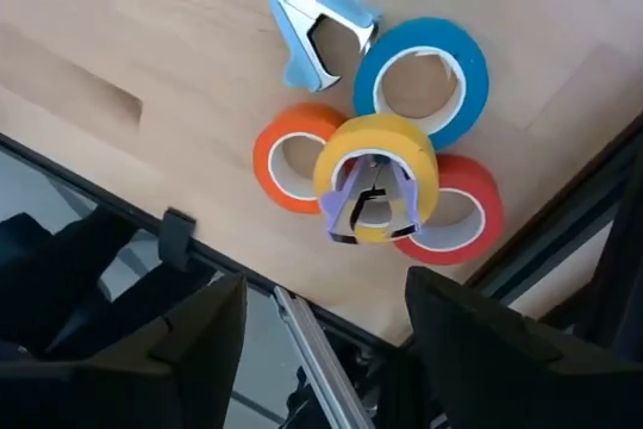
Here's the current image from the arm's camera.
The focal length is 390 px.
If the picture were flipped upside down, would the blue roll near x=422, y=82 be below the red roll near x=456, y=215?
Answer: Yes.
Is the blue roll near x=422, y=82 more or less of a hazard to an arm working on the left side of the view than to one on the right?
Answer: Less.
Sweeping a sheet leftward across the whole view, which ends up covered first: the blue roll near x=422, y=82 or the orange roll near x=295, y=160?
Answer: The blue roll.
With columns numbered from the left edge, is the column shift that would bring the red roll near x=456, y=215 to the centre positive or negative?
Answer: Negative.
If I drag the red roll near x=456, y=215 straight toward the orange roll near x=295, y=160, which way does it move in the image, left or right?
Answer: Left.
